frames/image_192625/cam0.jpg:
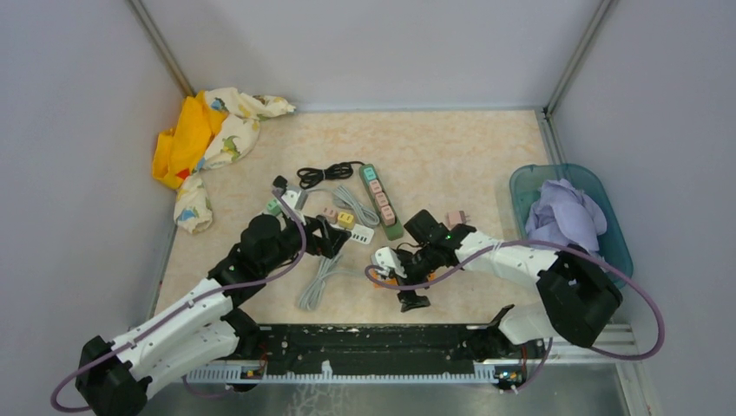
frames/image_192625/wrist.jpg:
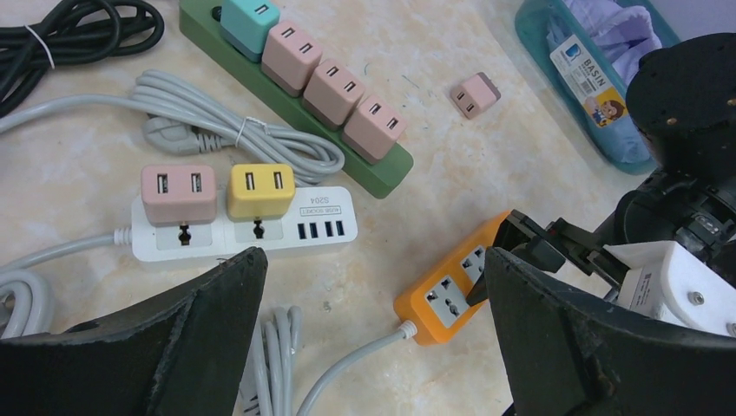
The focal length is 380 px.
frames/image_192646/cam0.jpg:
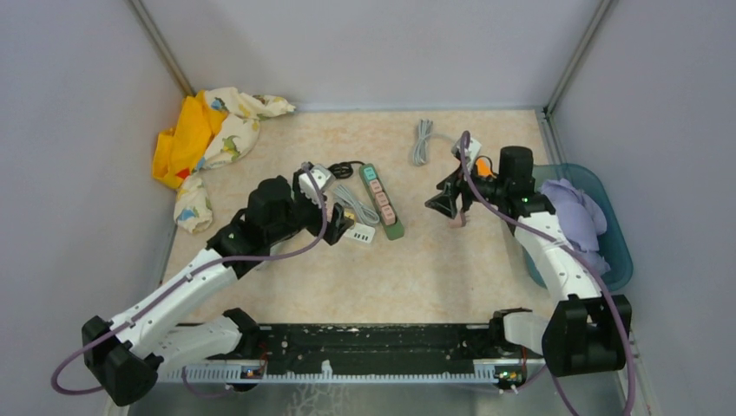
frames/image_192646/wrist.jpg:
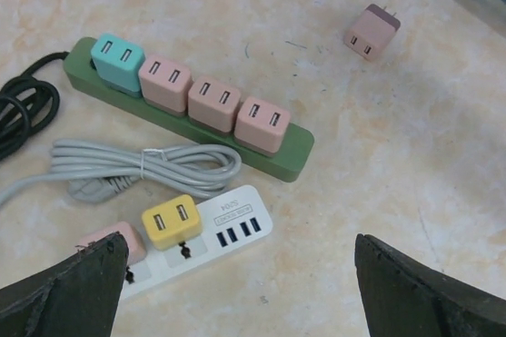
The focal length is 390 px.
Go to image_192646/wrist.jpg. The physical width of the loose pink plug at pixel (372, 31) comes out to 4.3 cm.
